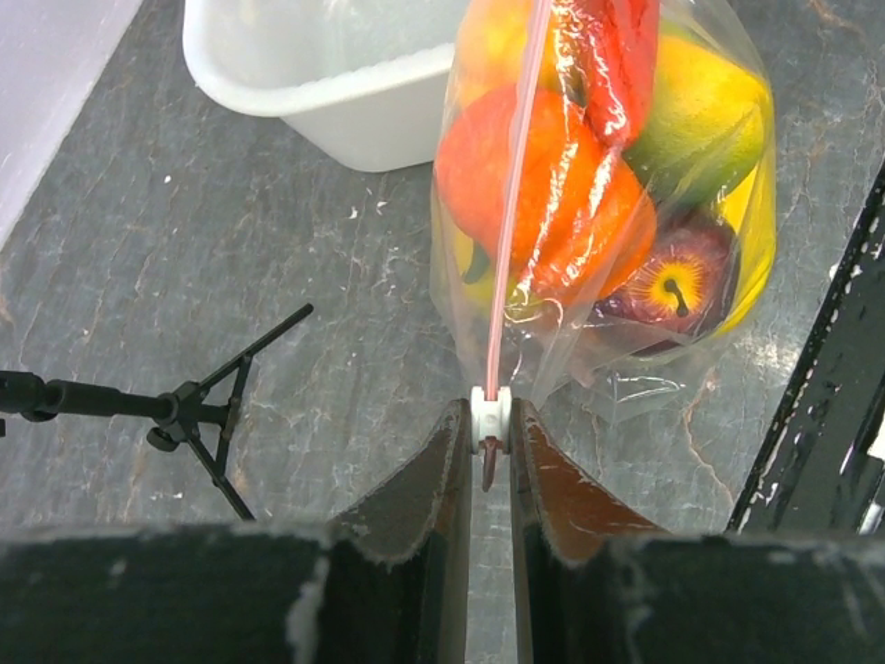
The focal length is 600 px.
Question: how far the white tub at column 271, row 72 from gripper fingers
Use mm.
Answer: Approximately 395 mm.

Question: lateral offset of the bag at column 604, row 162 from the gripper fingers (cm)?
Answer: Right 3.4 cm.

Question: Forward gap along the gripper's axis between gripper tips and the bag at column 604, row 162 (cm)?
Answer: Approximately 7.4 cm.

